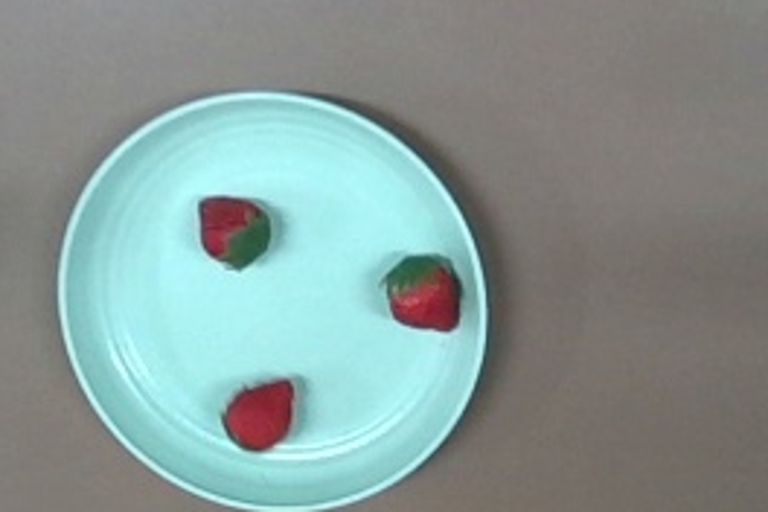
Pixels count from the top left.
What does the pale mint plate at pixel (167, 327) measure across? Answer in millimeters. about 197 millimeters
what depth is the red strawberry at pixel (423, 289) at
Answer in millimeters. about 495 millimeters
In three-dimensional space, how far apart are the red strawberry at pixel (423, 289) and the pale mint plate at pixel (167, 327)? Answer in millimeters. about 132 millimeters
